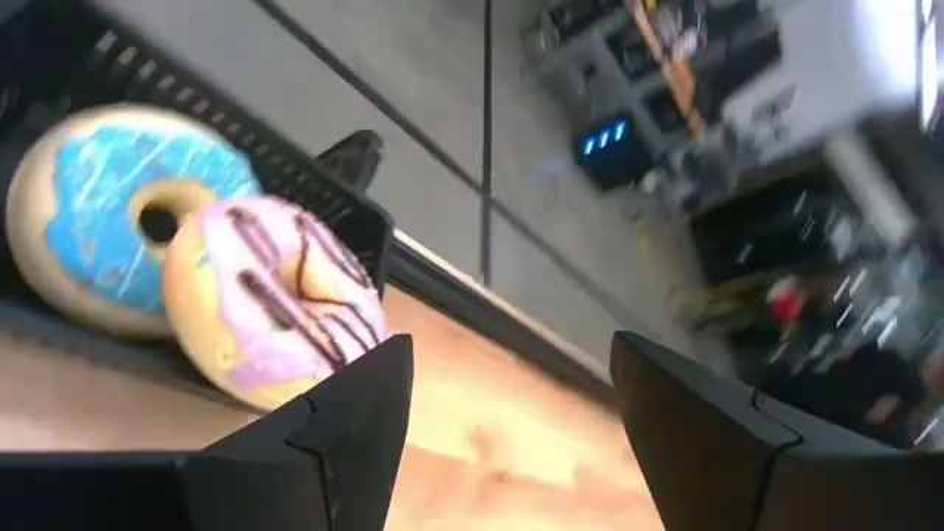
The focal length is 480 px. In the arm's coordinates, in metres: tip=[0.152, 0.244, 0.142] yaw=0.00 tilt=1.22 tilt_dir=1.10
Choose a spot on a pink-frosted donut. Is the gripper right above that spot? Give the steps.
Pink-frosted donut: at (273, 309)
Spot straight below the gripper: (198, 466)
Offset right in the picture: about -0.025 m, after correcting for the viewing angle (in raw pixels, the point is right of the landing spot)
Offset up in the picture: about 0.030 m
Picture right, in the arm's axes = (cos(yaw), sin(yaw)) = (cos(0.00), sin(0.00)) = (1.000, 0.000)
Picture up, in the arm's axes = (-sin(yaw), cos(yaw)) = (0.000, 1.000)
Move = offset right * picture right + offset up * picture up = -0.025 * (1.000, 0.000) + 0.030 * (0.000, 1.000) = (-0.025, 0.030) m
Goal = tip + move = (0.152, 0.244) + (-0.025, 0.030) = (0.127, 0.274) m
Length of the move = sqrt((-0.025)^2 + 0.030^2) = 0.039 m
Lined up (within 0.02 m)? 0.039 >= 0.02, so no
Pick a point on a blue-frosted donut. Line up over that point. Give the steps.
Blue-frosted donut: at (105, 199)
Spot straight below the gripper: (198, 466)
Offset right in the picture: about -0.075 m
Offset up in the picture: about 0.061 m
Picture right, in the arm's axes = (cos(yaw), sin(yaw)) = (cos(0.00), sin(0.00)) = (1.000, 0.000)
Picture up, in the arm's axes = (-sin(yaw), cos(yaw)) = (0.000, 1.000)
Move = offset right * picture right + offset up * picture up = -0.075 * (1.000, 0.000) + 0.061 * (0.000, 1.000) = (-0.075, 0.061) m
Goal = tip + move = (0.152, 0.244) + (-0.075, 0.061) = (0.077, 0.305) m
Length of the move = sqrt((-0.075)^2 + 0.061^2) = 0.097 m
Lined up already (within 0.02 m)? 0.097 >= 0.02, so no
